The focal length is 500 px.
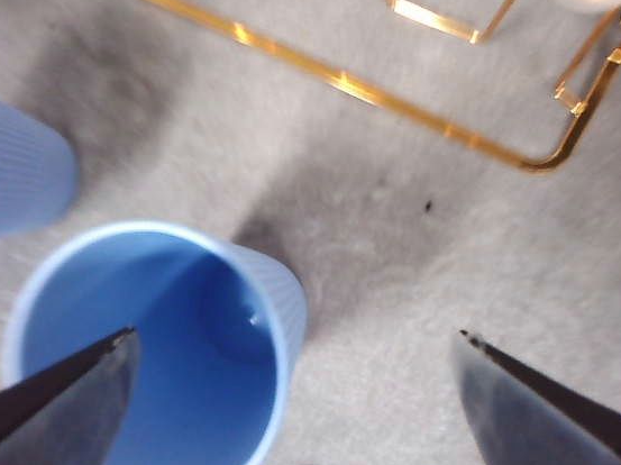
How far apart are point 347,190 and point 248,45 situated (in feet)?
0.28

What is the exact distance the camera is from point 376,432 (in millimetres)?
235

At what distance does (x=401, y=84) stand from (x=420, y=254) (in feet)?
0.26

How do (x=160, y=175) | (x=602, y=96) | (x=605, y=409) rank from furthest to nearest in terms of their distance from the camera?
(x=160, y=175) → (x=602, y=96) → (x=605, y=409)

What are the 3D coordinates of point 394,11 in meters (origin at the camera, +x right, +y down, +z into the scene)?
(0.038, -0.100, 0.234)

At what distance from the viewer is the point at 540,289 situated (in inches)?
8.76

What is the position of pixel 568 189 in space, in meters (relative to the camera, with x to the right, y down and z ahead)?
(0.111, -0.019, 0.221)

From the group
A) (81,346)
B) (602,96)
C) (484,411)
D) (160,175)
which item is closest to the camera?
(484,411)

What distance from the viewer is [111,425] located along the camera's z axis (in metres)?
0.11

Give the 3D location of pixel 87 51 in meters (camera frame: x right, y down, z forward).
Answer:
(-0.113, -0.092, 0.259)

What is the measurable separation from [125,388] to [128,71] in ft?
0.61

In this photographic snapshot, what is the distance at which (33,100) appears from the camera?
0.26m

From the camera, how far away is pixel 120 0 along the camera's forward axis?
0.840 feet

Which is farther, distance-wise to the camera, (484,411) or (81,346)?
(81,346)

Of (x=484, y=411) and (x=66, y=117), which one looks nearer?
(x=484, y=411)

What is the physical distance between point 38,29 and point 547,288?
0.914 ft

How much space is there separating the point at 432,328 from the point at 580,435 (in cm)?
14.4

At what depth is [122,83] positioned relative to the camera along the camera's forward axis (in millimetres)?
255

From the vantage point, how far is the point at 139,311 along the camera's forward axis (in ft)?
0.66

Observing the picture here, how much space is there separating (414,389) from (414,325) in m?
0.03

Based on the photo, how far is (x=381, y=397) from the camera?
23.4cm

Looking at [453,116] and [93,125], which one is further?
[93,125]

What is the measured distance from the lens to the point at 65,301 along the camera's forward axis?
16.0 centimetres
